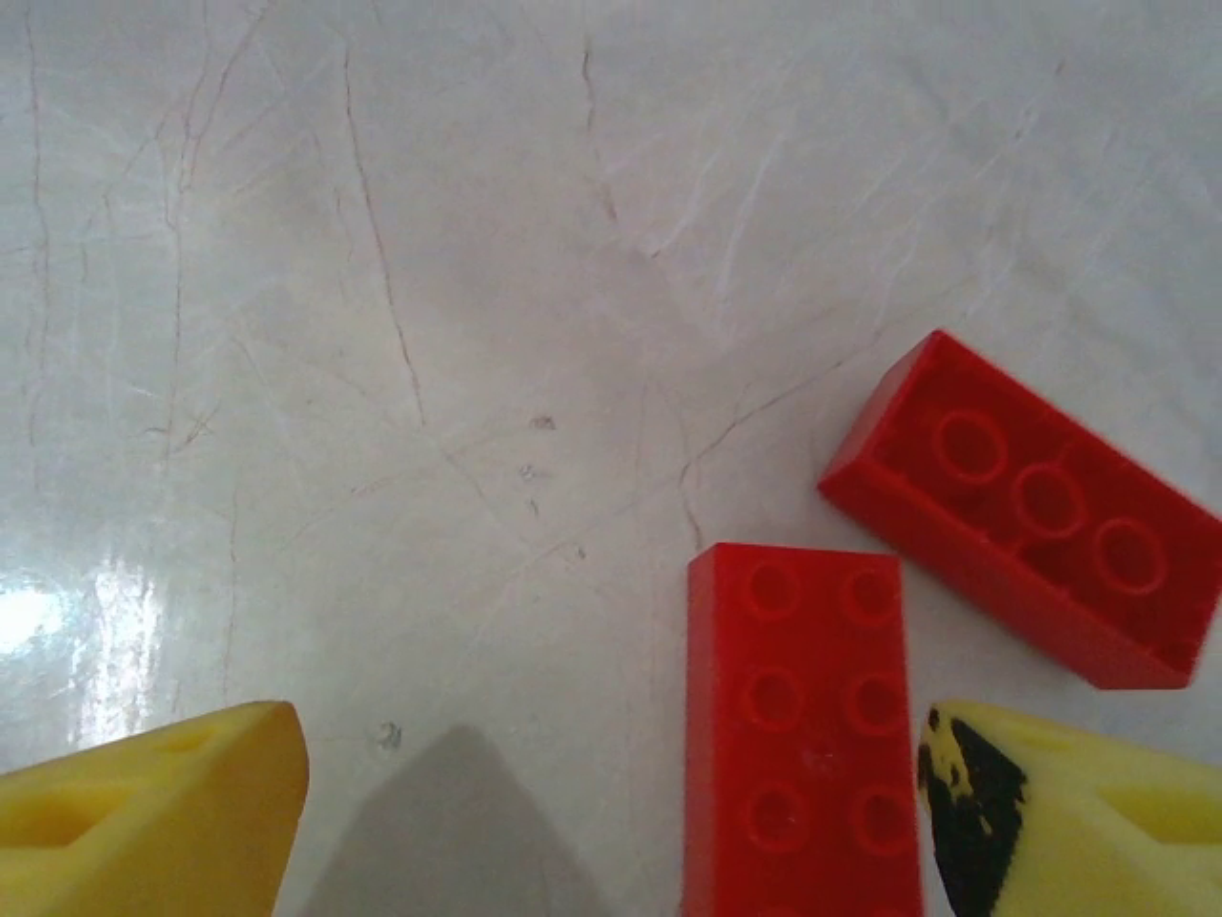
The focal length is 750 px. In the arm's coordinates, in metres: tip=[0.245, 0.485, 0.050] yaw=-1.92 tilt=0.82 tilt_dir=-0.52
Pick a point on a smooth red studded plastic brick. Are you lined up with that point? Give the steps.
Smooth red studded plastic brick: pixel (799, 753)
Going straight down, the gripper lands at: (575, 740)
Error right in the image ≈ 0.030 m
Error up in the image ≈ -0.002 m
Image right, in the arm's axes = (cos(yaw), sin(yaw)) = (cos(-1.92), sin(-1.92)) = (-0.342, -0.940)
Image up, in the arm's axes = (-sin(yaw), cos(yaw)) = (0.940, -0.342)
Move = error right × image right + error up × image up = 0.030 × (-0.342, -0.940) + (-0.002) × (0.940, -0.342) = (-0.012, -0.028) m
Target = tip + move = (0.245, 0.485) + (-0.012, -0.028) = (0.233, 0.457) m
Length of the move = √((-0.012)² + (-0.028)²) = 0.030 m
Lined up (within 0.02 m)? 0.030 ≥ 0.02, so no
